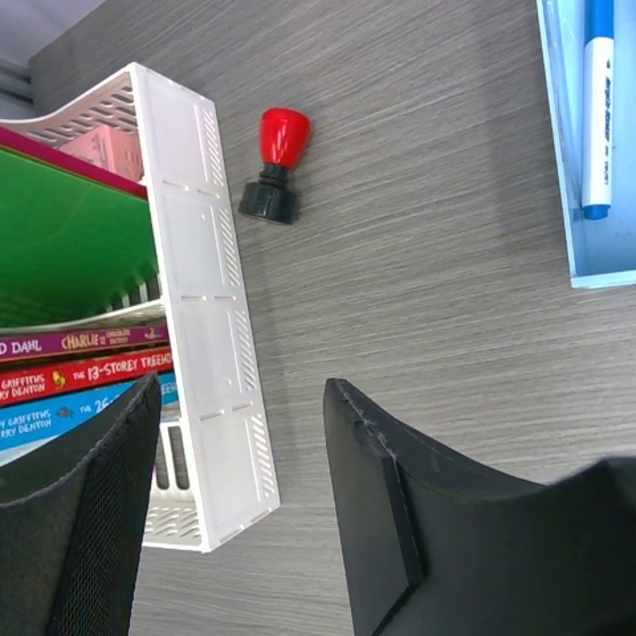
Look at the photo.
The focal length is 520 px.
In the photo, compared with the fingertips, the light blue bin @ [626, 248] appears higher.
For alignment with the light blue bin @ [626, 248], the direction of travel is right.
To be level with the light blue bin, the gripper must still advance 4.7 inches.
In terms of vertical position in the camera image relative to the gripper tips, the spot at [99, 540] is further down.
